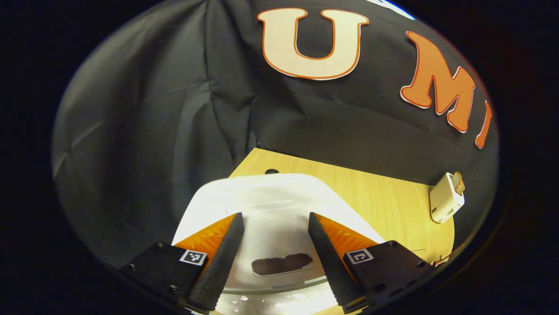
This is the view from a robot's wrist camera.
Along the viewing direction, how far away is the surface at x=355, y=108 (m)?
About 0.269 metres.
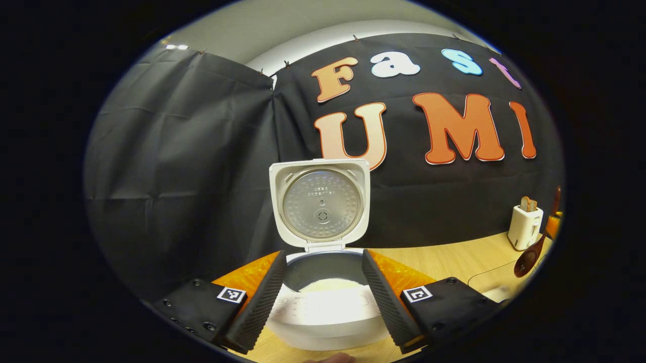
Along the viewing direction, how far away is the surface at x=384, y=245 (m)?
About 0.626 metres.
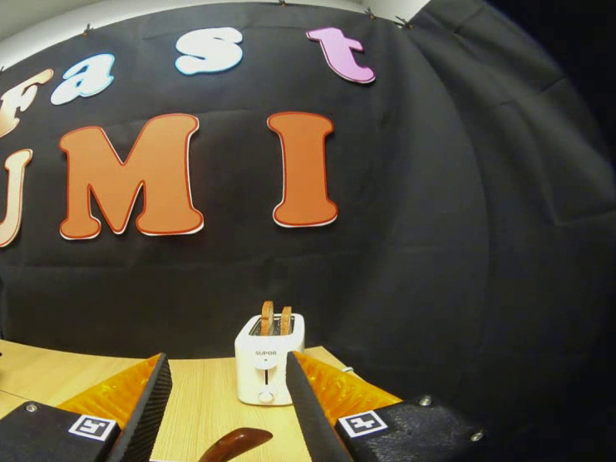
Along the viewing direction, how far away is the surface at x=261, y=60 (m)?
About 0.677 metres.
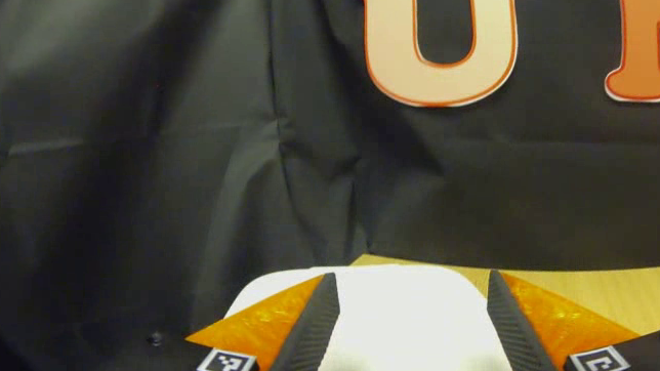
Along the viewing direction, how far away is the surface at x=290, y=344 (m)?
About 0.099 metres.
